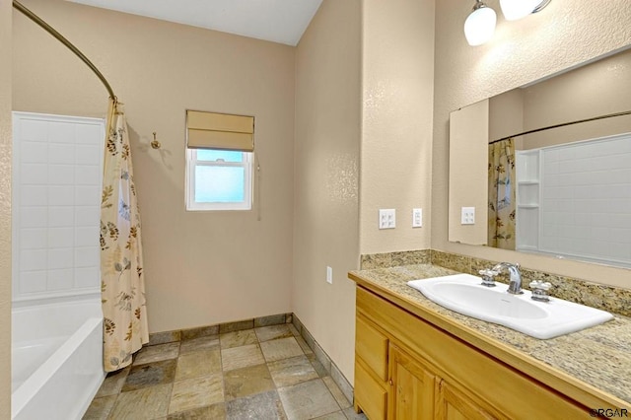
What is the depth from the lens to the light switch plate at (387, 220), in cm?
172.2
